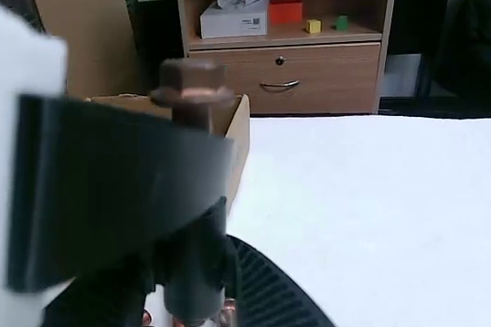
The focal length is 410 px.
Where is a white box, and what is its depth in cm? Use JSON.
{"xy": [248, 21], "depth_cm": 112.0}
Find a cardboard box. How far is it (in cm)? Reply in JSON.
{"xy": [236, 127], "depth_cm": 30.7}
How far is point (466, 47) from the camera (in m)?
1.503
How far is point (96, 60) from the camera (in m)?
1.282
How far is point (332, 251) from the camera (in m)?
0.259
